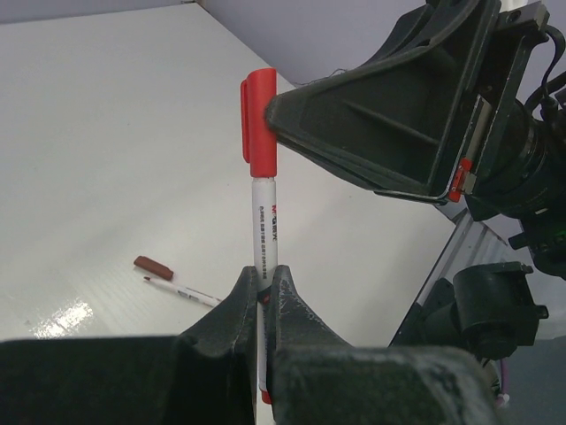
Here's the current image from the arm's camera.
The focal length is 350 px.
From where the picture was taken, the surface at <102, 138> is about 448 millimeters away.
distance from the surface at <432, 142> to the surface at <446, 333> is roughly 323 millimeters
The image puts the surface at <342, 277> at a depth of 462 millimeters.
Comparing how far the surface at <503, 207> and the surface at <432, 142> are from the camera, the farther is the surface at <503, 207>.
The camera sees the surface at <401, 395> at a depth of 31 millimeters.
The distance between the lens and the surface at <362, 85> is 146 millimeters.
